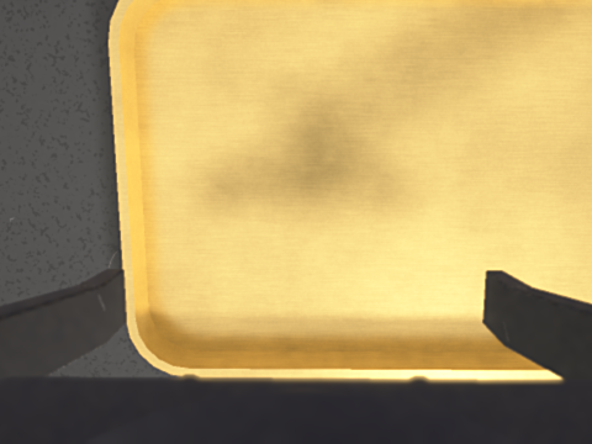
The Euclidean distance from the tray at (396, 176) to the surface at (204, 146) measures 3.6 in.
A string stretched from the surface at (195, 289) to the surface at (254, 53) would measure 4.5 in.
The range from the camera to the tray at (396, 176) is 10.1 in.
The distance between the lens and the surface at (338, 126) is 10.0 in.
